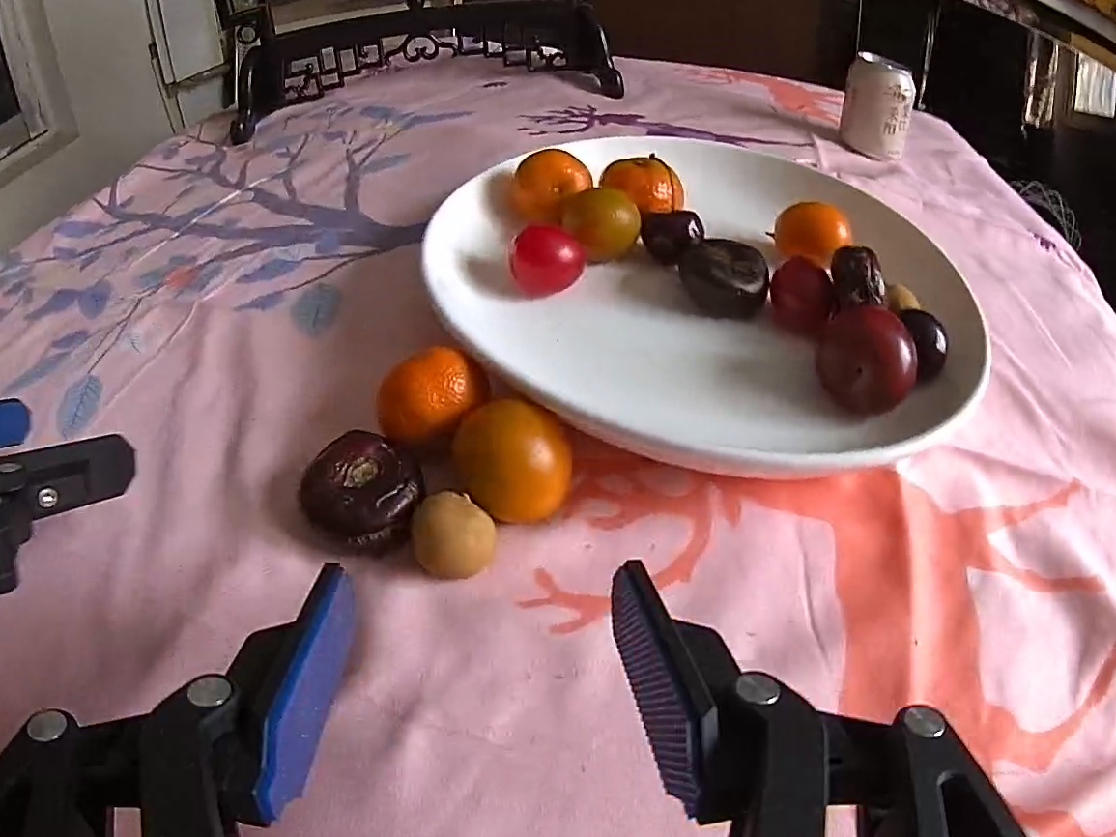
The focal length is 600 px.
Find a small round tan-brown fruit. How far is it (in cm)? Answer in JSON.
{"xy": [454, 533], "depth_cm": 16.0}
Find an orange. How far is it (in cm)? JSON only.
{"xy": [507, 446], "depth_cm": 16.8}
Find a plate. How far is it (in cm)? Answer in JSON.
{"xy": [674, 385], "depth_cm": 21.3}
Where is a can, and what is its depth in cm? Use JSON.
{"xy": [878, 93], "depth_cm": 36.1}
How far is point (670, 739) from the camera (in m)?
0.078
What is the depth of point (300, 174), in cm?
40.9
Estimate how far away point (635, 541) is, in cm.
17.6
